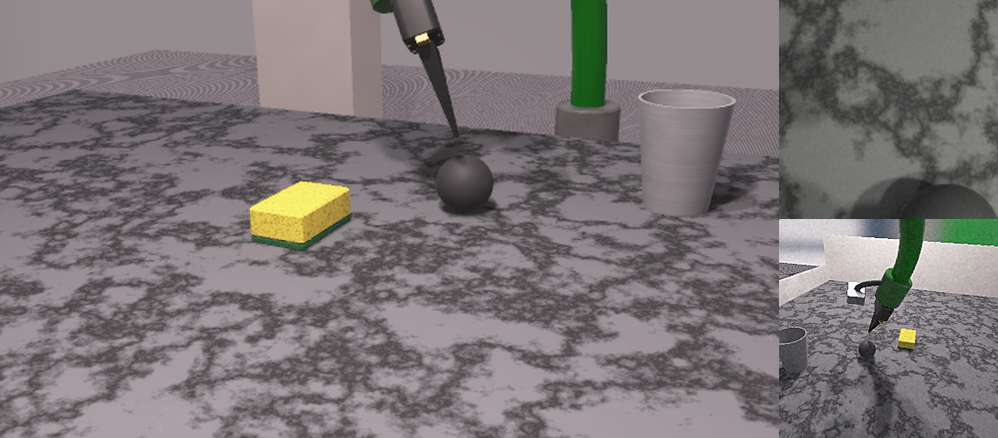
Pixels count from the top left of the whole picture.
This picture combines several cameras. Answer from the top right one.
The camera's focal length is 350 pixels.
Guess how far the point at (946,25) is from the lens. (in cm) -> The picture puts the point at (946,25) at a depth of 23.0 centimetres.
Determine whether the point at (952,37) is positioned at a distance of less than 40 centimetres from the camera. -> yes
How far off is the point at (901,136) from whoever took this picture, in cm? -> The camera's distance to the point at (901,136) comes out to 21.5 centimetres.
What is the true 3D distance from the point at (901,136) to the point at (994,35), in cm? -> The straight-line distance between the point at (901,136) and the point at (994,35) is 9.3 centimetres.
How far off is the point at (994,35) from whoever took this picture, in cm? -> The z-distance from the camera to the point at (994,35) is 22.9 centimetres.
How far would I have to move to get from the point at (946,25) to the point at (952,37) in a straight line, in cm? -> The 3D distance between the point at (946,25) and the point at (952,37) comes to 1.0 centimetres.
